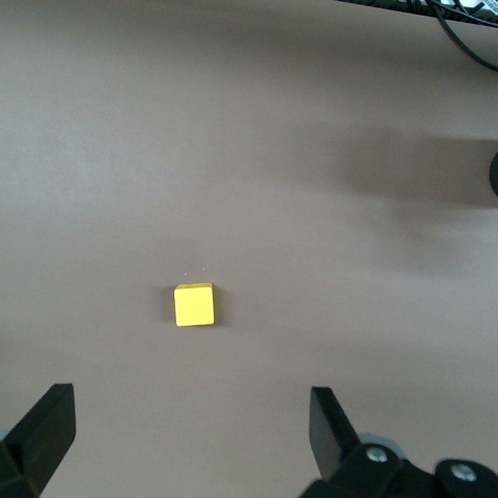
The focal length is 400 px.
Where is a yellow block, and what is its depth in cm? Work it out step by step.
Pixel: (193, 298)
Edges: (192, 284), (195, 325)
Span in pixels = sqrt((195 - 192)^2 + (325 - 284)^2) = 41 px
Physical span ≈ 5.3 cm
Depth = focal length * physical span / span in pixels = 400 * 5.3 / 41 = 51.7 cm
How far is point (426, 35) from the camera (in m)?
0.560
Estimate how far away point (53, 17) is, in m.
0.564
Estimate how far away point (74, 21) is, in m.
0.564
